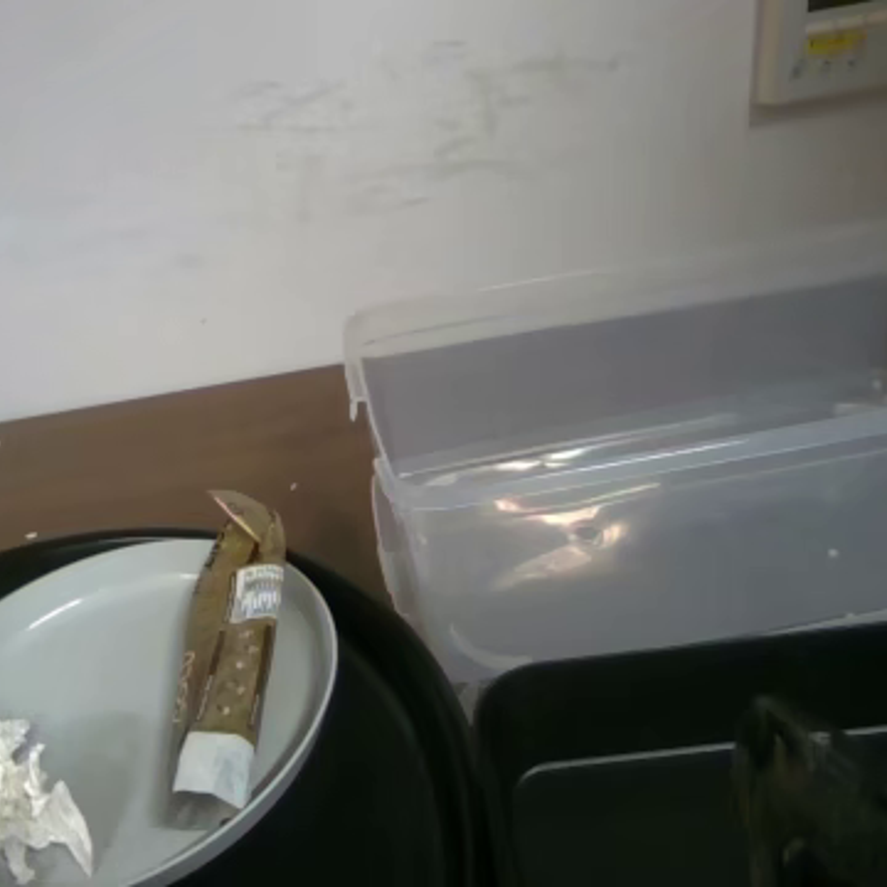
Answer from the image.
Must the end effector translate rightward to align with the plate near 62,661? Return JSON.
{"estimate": false}
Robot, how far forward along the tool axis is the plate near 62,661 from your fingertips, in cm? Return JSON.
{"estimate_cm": 21.8}
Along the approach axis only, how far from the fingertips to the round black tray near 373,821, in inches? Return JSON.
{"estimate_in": 4.9}
